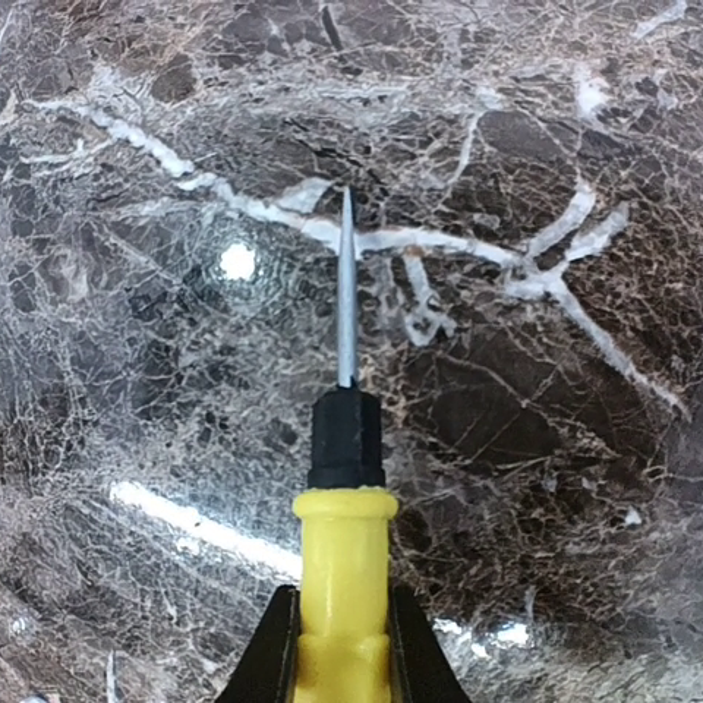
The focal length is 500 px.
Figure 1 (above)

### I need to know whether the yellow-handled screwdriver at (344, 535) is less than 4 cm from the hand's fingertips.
yep

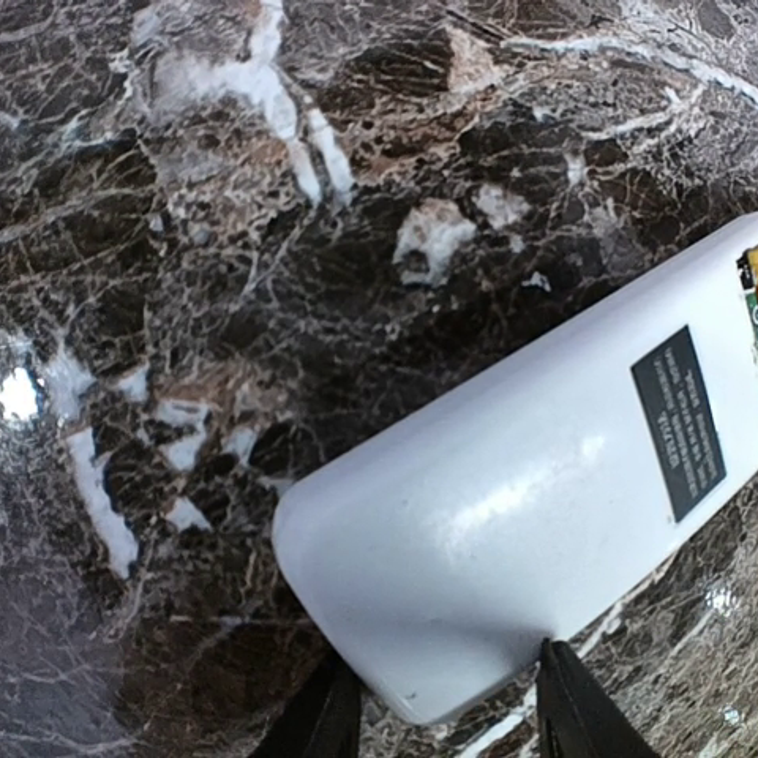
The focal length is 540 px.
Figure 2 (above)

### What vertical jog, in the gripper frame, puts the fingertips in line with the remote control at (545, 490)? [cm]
up by 3.6

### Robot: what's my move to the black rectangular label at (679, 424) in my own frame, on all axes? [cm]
right by 4.3, then up by 4.1, then forward by 2.1

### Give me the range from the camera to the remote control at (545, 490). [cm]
8.5

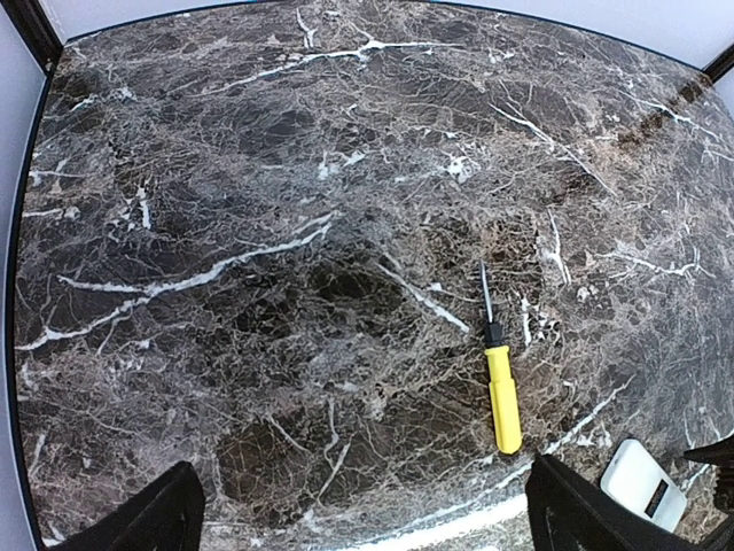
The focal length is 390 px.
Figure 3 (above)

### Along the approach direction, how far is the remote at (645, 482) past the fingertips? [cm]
9.8

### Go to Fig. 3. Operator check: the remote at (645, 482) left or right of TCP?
right

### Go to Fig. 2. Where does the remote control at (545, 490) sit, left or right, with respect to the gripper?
right

